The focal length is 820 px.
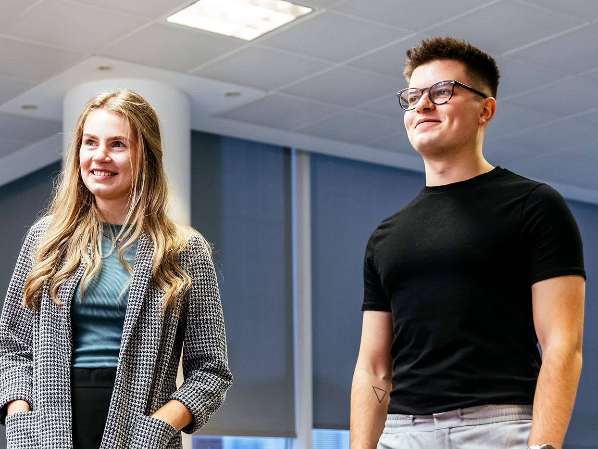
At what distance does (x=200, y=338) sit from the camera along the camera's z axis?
72.4 inches

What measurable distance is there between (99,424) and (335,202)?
19.6 feet

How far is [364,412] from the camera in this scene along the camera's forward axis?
6.25 ft

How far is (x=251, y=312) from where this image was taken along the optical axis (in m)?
6.93

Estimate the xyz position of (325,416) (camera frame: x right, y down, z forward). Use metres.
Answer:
(0.23, 1.68, 7.18)

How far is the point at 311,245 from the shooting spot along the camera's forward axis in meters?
7.41

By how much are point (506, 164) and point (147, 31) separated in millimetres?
4107

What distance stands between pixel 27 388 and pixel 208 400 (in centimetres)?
38

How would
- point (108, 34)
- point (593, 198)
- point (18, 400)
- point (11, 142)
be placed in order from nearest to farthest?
point (18, 400), point (108, 34), point (11, 142), point (593, 198)

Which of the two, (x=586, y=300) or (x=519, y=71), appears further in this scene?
(x=586, y=300)

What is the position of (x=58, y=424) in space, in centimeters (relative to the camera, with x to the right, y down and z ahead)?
(-48, 40, 165)

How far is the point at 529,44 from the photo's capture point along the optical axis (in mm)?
5009

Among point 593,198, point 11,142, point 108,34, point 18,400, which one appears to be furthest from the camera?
point 593,198

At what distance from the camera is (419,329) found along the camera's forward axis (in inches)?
68.4

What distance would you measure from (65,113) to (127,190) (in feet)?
13.3

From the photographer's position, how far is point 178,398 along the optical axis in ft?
5.73

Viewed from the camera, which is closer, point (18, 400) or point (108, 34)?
point (18, 400)

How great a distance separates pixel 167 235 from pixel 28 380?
0.43 m

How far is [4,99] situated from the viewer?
578 cm

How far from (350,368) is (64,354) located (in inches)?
231

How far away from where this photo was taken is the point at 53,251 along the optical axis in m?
1.83

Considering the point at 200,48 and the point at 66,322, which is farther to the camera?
the point at 200,48

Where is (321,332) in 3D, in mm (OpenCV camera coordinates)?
(201, 970, 7339)
